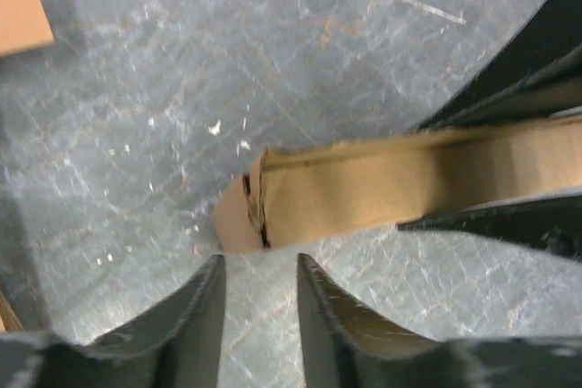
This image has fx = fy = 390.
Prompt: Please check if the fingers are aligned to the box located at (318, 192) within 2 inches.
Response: yes

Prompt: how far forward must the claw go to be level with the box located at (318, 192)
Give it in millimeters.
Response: 22 millimeters

